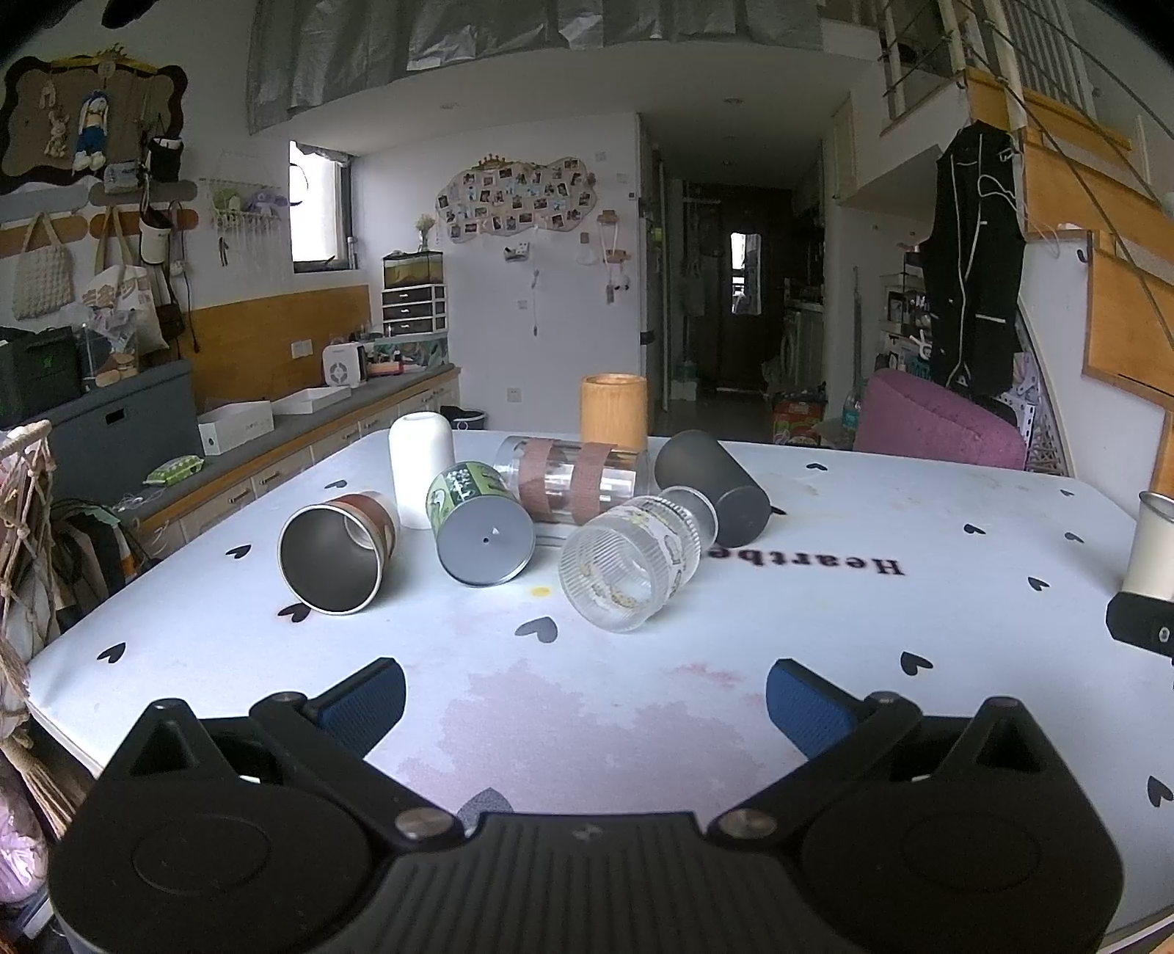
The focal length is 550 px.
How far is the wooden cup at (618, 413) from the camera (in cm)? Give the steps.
Physical span: about 6.5 cm
Endpoints: (580, 413), (647, 413)
Apparent span = 647 - 580 = 67 px
Depth = focal length * physical span / apparent span = 550 * 6.5 / 67 = 53.4 cm
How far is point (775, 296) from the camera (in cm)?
394.1
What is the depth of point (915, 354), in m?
1.389
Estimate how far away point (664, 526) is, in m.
0.341
